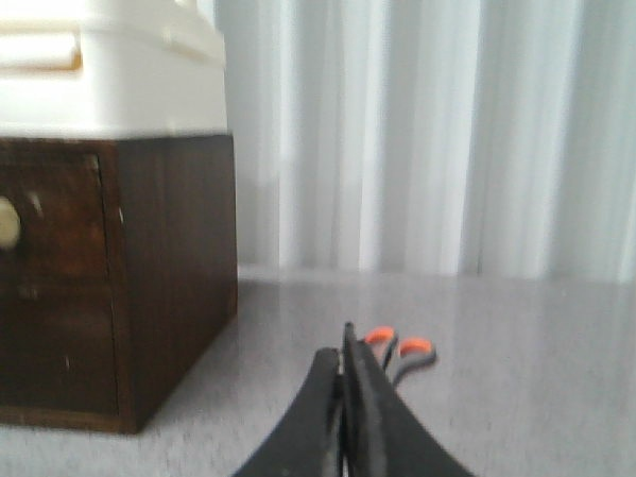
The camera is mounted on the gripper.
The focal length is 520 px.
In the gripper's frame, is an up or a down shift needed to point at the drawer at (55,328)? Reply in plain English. In the gripper frame, the vertical direction toward the drawer at (55,328) is down.
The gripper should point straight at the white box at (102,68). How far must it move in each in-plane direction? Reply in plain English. You point straight at the white box at (102,68) after moving 153 mm to the left and 57 mm up.
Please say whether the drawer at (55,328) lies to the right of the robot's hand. no
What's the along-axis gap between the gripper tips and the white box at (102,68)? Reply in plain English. The remaining forward travel before the fingers are even with the white box at (102,68) is 252 mm.
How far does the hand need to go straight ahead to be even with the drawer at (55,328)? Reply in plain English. Projected onto the approach axis, the distance from the fingertips to the drawer at (55,328) comes to 223 mm.
